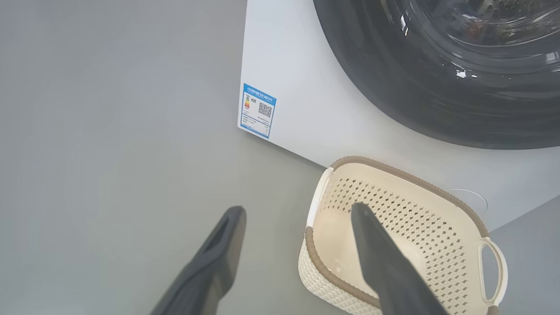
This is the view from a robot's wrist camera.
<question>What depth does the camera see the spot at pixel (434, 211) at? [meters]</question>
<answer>The camera is 0.431m from the spot at pixel (434, 211).</answer>
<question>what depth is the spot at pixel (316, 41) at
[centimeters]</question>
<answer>About 36.7cm.</answer>
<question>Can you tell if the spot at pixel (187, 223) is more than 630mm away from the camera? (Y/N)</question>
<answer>N</answer>
